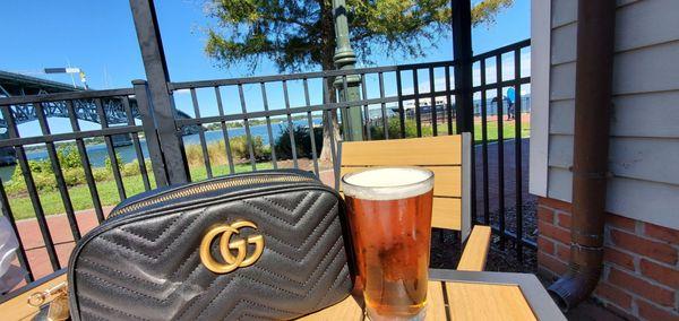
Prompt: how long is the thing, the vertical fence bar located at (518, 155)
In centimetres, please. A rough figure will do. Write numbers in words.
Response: eighty-five centimetres

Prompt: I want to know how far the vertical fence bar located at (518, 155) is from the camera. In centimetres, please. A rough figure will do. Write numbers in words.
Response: one hundred forty-six centimetres

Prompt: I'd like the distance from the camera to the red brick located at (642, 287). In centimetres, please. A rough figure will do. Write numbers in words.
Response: ninety-eight centimetres

